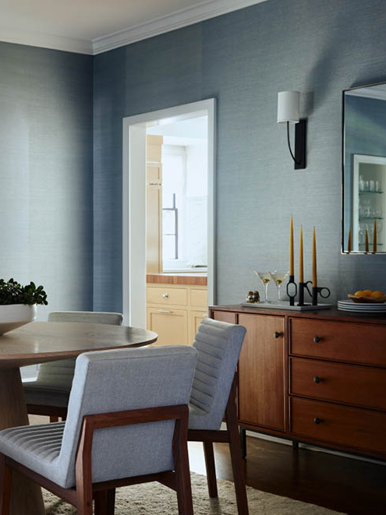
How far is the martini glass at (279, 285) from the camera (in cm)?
409.8
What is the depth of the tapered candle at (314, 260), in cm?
390.2
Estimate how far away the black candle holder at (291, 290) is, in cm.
409.0
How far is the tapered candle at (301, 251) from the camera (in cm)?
389.5
